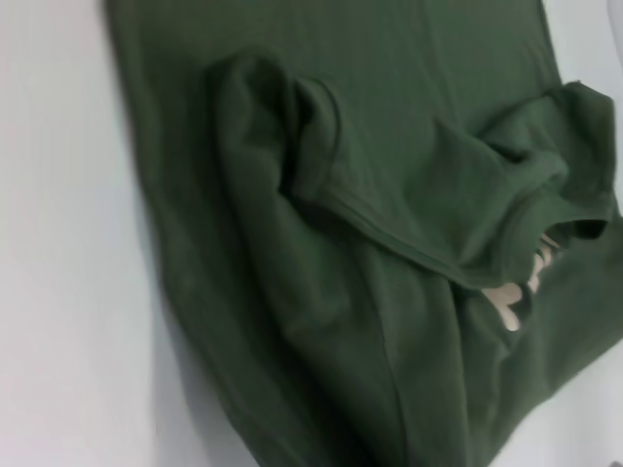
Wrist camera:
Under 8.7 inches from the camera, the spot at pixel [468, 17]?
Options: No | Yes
No
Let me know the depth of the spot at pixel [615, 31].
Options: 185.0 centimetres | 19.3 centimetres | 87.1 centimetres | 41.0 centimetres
87.1 centimetres
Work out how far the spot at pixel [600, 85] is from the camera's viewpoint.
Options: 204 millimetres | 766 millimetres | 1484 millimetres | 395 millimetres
766 millimetres
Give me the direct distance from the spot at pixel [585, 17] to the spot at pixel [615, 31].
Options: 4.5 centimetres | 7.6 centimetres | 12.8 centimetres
12.8 centimetres
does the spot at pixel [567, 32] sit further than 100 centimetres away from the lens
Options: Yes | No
No
